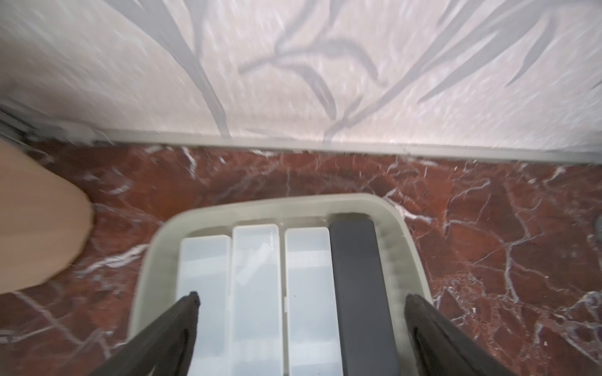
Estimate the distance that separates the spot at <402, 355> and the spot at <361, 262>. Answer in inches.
4.6 inches
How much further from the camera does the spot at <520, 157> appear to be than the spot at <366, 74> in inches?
4.5 inches
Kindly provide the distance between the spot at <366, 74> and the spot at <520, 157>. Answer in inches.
14.6 inches
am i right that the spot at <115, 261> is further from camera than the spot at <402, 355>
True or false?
true
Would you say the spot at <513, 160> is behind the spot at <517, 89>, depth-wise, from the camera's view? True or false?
true
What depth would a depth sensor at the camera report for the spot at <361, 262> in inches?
12.2 inches
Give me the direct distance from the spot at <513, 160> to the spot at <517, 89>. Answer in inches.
6.3 inches
